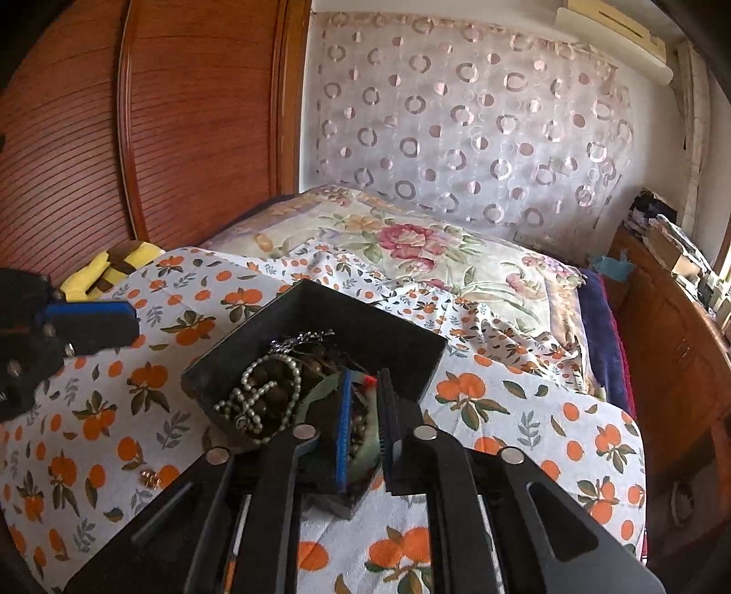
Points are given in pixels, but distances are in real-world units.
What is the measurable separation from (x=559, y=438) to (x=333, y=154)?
222.0 cm

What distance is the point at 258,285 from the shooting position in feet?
1.02

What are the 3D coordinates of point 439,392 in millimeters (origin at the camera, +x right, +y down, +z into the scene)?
(62, 69, 218)

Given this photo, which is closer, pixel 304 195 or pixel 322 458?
pixel 322 458

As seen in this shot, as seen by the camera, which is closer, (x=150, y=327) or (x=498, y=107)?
(x=150, y=327)

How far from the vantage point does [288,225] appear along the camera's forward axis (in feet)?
3.14

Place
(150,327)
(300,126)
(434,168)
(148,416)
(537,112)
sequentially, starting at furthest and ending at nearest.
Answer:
(300,126) → (434,168) → (537,112) → (150,327) → (148,416)

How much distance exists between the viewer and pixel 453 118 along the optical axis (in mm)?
1461

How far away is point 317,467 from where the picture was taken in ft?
0.23

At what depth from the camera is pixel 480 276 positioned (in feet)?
2.92

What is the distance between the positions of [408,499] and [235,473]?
132mm

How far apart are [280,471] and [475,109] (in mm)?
1994

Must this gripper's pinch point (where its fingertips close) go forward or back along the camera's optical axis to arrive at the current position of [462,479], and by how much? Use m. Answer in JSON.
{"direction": "back", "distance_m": 0.071}

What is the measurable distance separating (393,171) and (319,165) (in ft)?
2.02

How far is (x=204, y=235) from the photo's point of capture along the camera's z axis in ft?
3.06

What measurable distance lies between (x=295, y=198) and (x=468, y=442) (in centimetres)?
125.5

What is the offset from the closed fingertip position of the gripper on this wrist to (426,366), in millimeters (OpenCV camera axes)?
(42, 3, 59)

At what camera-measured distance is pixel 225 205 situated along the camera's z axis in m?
0.97

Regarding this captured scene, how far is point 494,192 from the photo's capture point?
1.65 meters

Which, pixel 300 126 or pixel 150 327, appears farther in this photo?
pixel 300 126

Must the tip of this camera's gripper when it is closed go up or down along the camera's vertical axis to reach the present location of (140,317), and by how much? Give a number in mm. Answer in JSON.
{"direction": "up", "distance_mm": 26}

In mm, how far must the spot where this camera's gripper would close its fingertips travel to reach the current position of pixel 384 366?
87

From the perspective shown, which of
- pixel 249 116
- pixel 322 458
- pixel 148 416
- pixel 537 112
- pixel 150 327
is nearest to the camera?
pixel 322 458

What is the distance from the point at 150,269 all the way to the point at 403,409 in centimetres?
41.4

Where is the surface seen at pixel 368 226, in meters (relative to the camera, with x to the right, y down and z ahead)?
(0.015, -0.331, 1.108)

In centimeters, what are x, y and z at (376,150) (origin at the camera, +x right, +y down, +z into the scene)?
(9.0, -114.0, 180.4)

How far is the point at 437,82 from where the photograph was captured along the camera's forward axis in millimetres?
1348
